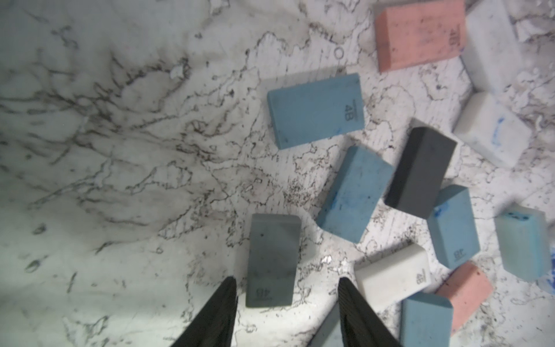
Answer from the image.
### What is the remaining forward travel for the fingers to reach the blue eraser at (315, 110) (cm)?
~2.7 centimetres.

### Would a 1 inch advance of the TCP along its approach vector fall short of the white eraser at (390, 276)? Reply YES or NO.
NO.

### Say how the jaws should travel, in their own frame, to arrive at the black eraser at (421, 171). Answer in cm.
7.2 centimetres to the right, then 4.4 centimetres up, then 3.0 centimetres forward.

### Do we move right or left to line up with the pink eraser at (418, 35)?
Right.

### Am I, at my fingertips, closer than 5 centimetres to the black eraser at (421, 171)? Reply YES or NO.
NO.

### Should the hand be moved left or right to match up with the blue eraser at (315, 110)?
Right.

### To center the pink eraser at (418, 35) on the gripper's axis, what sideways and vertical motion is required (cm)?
6.3 centimetres to the right, then 10.2 centimetres up.

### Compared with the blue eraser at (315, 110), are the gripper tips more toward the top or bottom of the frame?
Bottom.

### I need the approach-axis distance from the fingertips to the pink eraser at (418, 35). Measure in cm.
~4.7 centimetres.

